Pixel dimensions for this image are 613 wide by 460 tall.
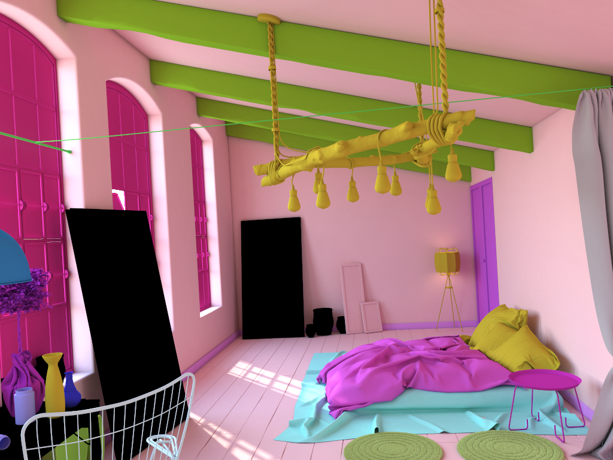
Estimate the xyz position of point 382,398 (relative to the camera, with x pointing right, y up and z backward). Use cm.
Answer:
(76, -162, -532)

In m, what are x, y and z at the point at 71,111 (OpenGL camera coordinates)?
(-2.15, 1.14, -4.86)

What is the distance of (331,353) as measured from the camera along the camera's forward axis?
27.0 feet

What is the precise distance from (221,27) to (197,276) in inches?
171

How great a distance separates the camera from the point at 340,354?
318 inches

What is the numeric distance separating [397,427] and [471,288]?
5.31m

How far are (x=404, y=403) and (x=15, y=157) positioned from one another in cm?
419

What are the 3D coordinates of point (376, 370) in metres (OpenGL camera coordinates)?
(0.72, -1.39, -5.51)

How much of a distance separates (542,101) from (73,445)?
4.60 meters

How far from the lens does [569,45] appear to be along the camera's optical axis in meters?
3.70

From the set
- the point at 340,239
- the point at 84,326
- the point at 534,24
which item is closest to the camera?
the point at 534,24

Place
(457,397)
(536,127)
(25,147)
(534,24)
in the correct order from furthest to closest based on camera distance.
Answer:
(536,127) > (457,397) > (25,147) > (534,24)

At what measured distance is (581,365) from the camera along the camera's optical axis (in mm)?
5025

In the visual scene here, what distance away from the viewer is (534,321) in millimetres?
6399

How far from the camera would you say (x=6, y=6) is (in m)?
3.99

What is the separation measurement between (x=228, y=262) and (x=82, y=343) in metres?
5.00

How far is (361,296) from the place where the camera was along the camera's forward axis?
32.3ft

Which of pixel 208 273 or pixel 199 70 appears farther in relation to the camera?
pixel 208 273

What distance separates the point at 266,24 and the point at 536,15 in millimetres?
2077

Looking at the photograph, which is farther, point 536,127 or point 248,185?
point 248,185

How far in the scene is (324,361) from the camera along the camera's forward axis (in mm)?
7714

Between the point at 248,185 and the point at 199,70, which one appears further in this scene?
the point at 248,185

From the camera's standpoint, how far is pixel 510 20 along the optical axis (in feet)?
11.5
